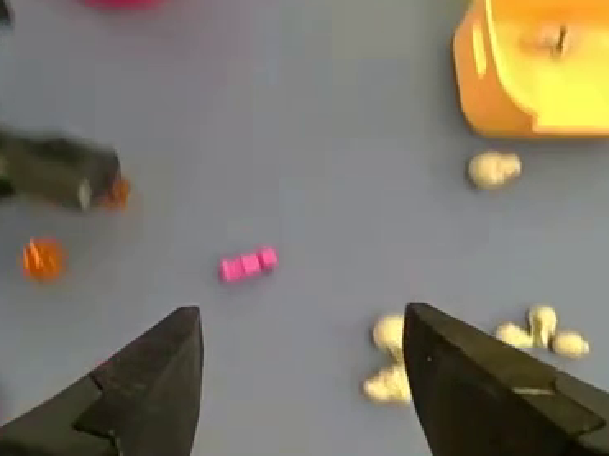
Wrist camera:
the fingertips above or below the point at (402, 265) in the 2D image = Below.
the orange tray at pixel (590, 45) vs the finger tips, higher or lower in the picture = Higher.
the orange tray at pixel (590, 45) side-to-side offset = Right by 0.237 m.
